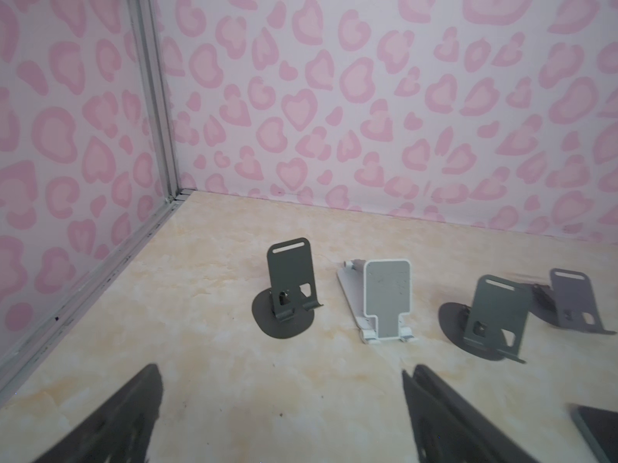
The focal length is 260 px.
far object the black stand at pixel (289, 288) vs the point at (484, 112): point at (484, 112)
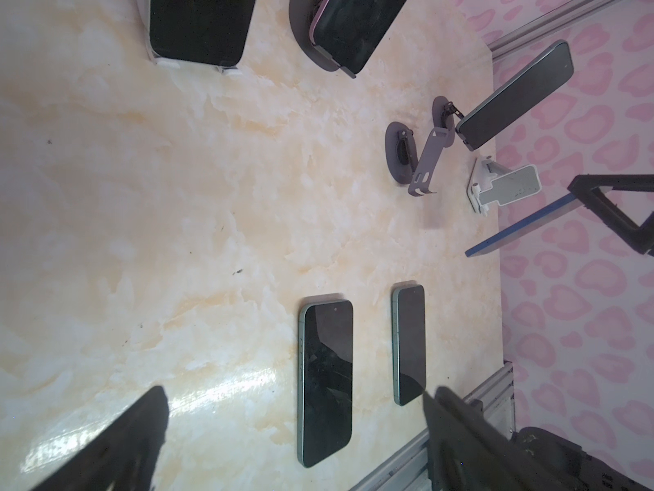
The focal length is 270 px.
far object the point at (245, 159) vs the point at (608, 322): point at (608, 322)
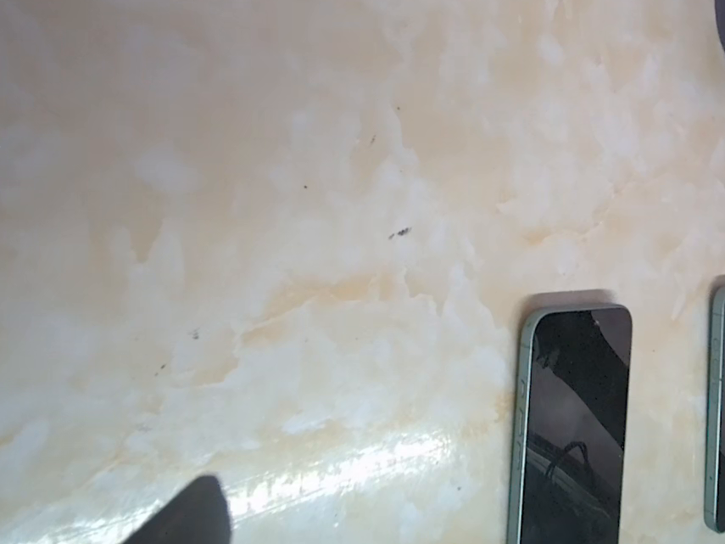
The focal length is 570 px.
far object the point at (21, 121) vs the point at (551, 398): point at (551, 398)
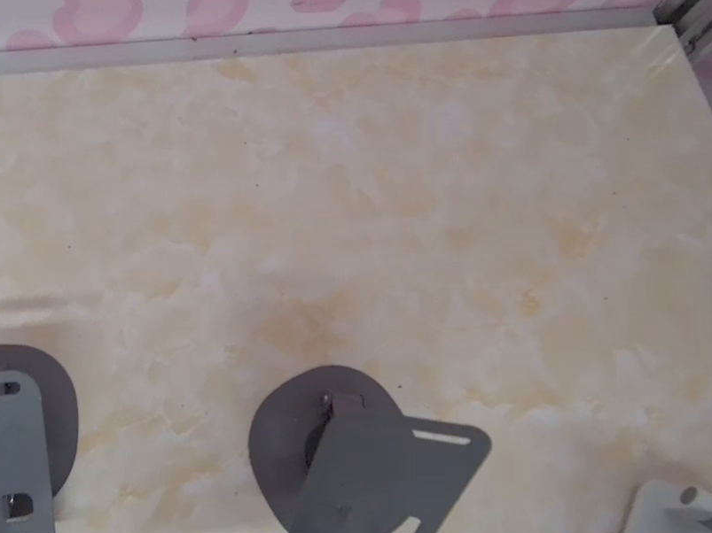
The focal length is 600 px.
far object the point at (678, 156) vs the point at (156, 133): point at (678, 156)
